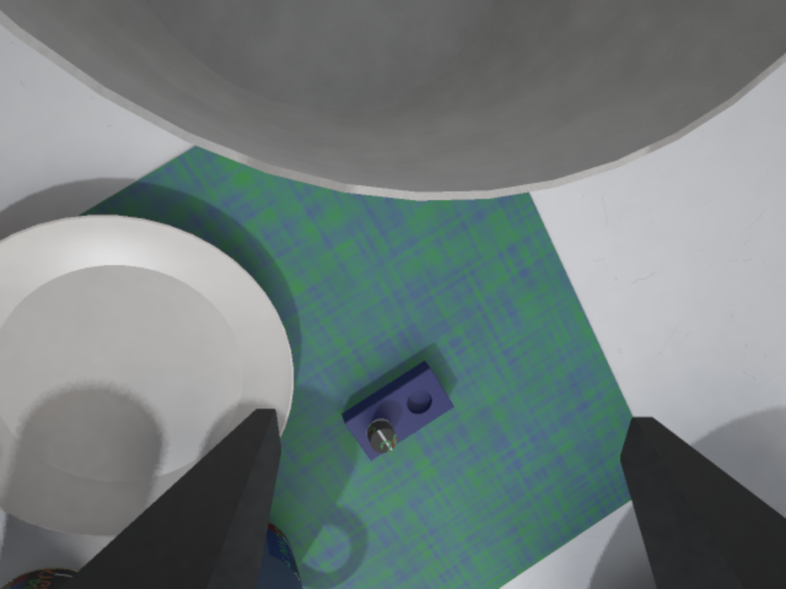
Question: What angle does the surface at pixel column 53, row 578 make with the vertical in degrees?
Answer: Roughly 0°

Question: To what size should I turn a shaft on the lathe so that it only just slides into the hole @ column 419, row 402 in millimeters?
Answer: Roughly 16 mm

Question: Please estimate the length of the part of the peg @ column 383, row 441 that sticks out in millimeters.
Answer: Roughly 12 mm

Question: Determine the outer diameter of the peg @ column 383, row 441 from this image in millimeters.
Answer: Roughly 16 mm

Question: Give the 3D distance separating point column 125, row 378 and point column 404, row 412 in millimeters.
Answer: Roughly 158 mm

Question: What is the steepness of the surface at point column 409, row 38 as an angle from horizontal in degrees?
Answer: Roughly 0°

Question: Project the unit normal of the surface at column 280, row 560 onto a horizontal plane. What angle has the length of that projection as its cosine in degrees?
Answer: Roughly 4°

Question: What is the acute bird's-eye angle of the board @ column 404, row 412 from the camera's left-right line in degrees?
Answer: Roughly 30°

